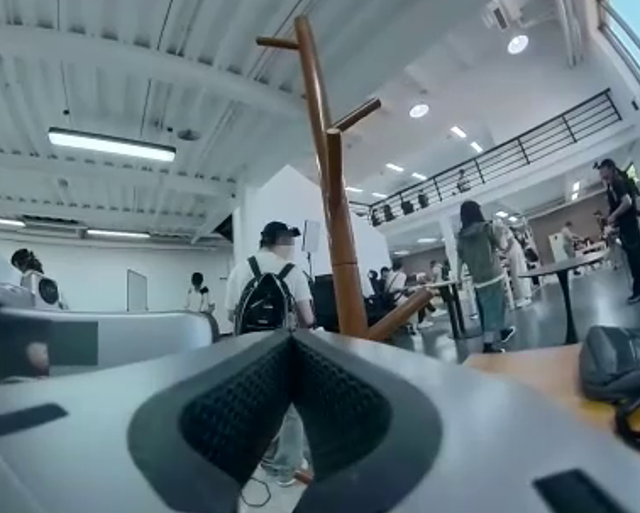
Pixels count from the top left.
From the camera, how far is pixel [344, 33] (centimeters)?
141.3
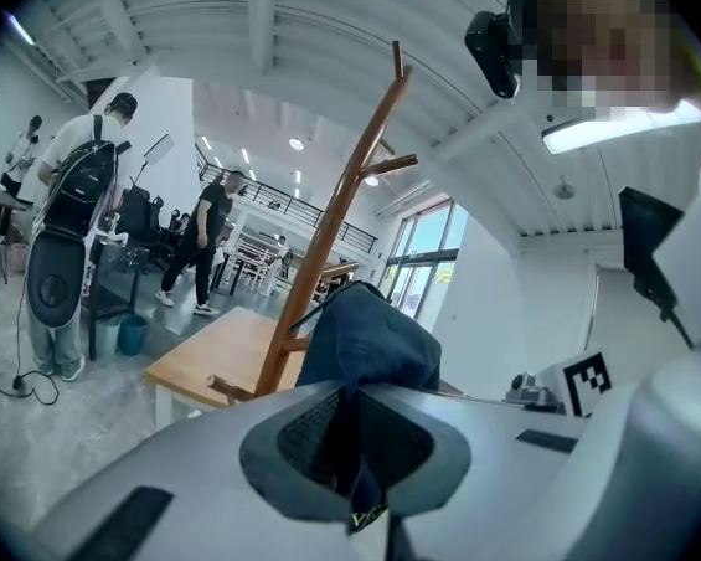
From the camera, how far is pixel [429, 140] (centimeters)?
159.2
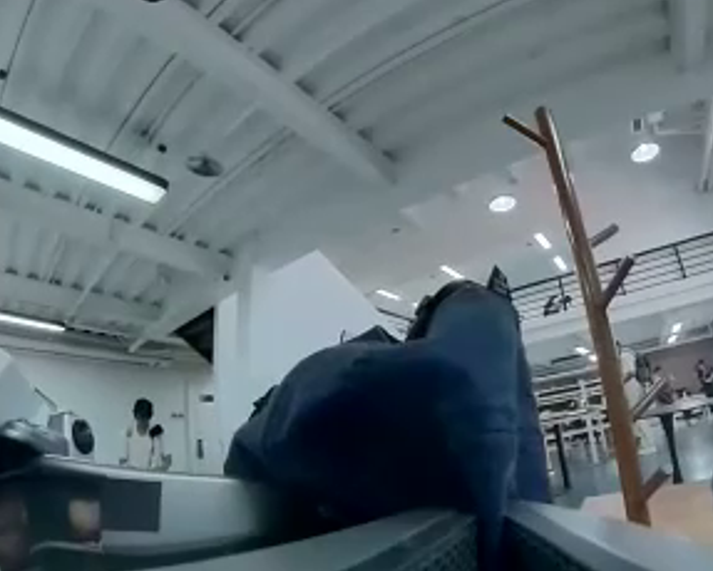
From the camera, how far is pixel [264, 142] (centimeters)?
239.0
